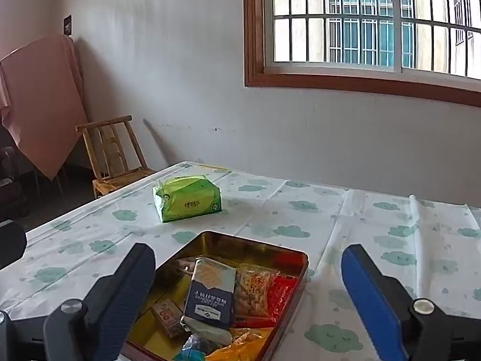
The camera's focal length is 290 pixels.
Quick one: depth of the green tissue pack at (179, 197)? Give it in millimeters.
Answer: I'd say 596 mm.
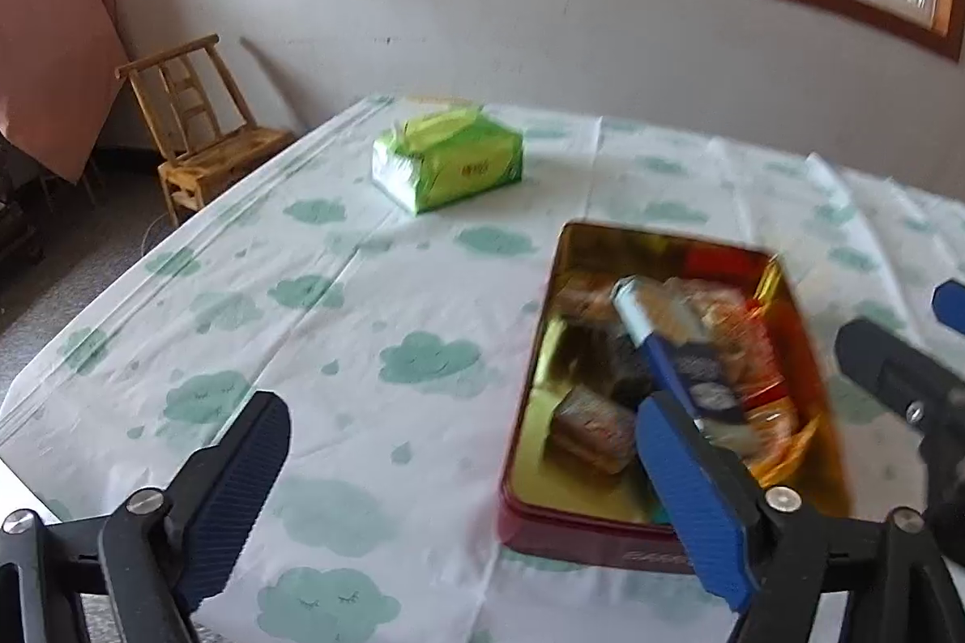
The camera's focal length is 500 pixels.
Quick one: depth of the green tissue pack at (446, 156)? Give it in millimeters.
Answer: I'd say 474 mm.
